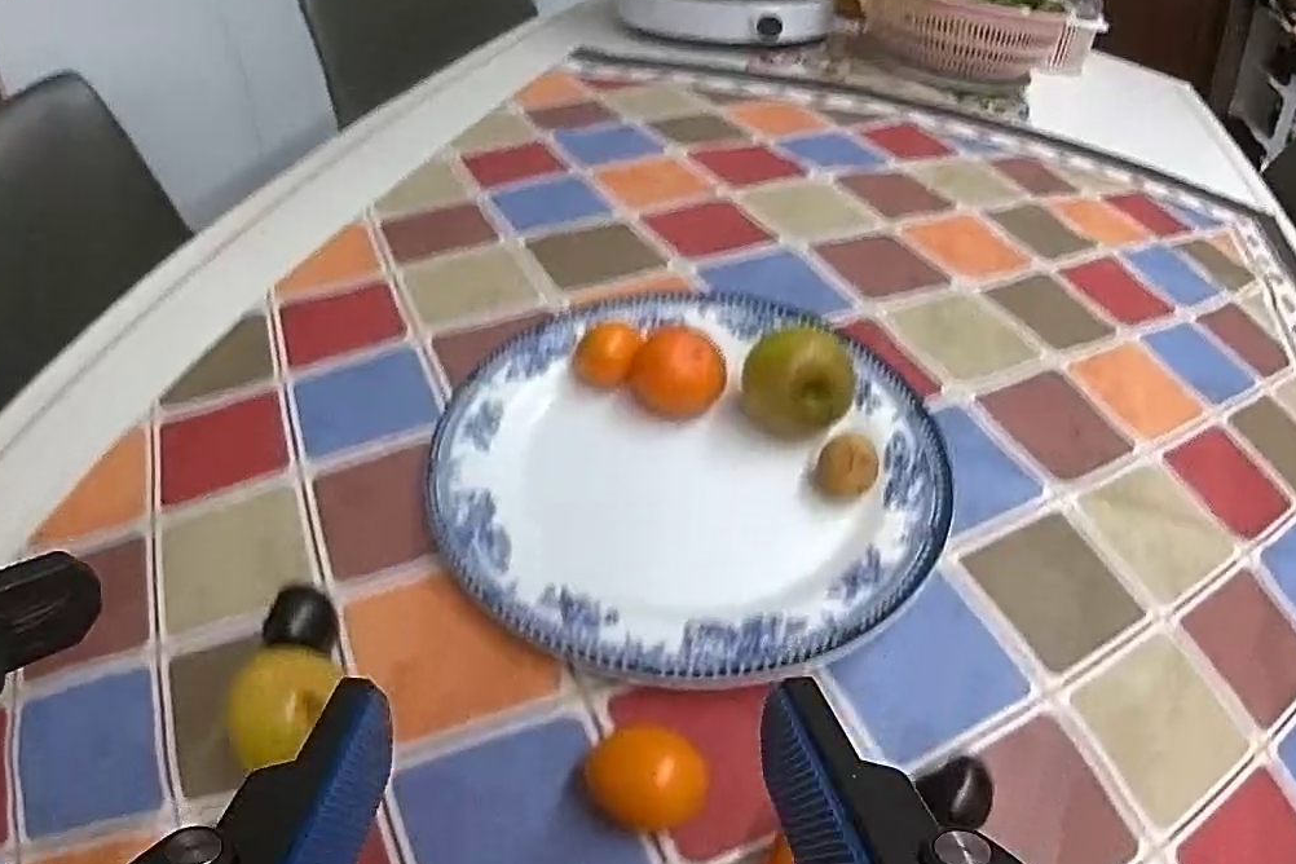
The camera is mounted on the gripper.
Prompt: width of the green fruit at (797,374) more than 4 in?
Options: No | Yes
Response: No

Prompt: To place the blue-and-white plate at (646,549) at the small brown fruit at (847,467), which direction across the image would it travel, left or right?
Options: right | left
Response: right

Prompt: The green fruit at (797,374) needs to end up where the small brown fruit at (847,467) is; how far left/right, up/down and forward/back should it go by the camera's axes?
Options: right: 0.7 in, down: 1.5 in and back: 0.5 in | right: 0.7 in, up: 1.5 in and back: 0.5 in
Response: right: 0.7 in, down: 1.5 in and back: 0.5 in

Prompt: To bring the green fruit at (797,374) over to the blue-and-white plate at (646,549), does the robot need to move it down or up in the image?
Options: up | down
Response: down

